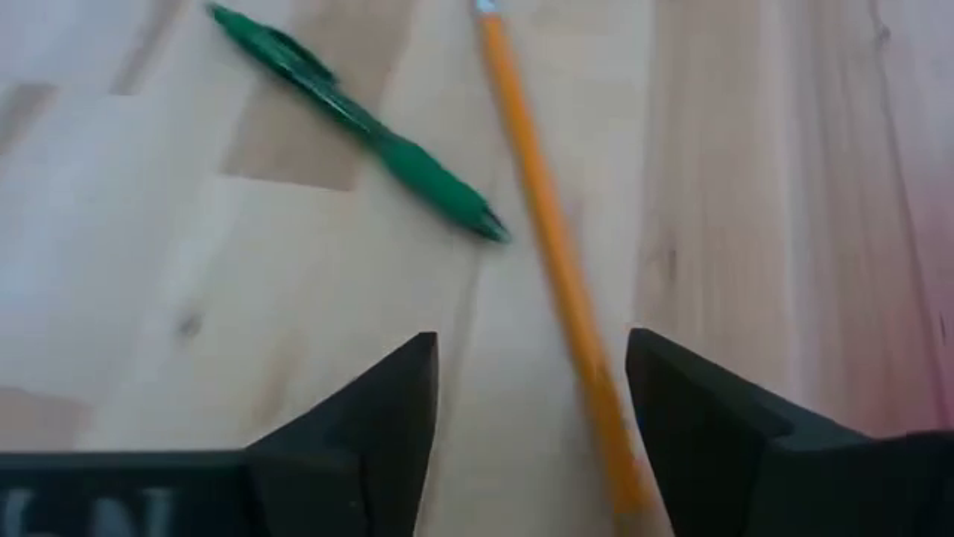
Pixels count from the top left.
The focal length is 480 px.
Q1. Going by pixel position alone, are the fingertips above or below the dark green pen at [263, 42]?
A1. The fingertips appear below the dark green pen at [263, 42] in the picture.

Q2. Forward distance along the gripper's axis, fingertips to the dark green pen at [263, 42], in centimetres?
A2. 8.2 centimetres.

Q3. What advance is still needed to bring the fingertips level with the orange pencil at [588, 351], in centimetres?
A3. I'd say 1.6 centimetres.

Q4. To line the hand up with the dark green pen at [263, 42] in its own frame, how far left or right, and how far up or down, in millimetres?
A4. The gripper should go 85 millimetres left and 71 millimetres up.

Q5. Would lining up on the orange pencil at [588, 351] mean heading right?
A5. yes

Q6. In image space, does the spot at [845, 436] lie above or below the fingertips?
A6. The spot at [845, 436] appears below the fingertips in the 2D image.

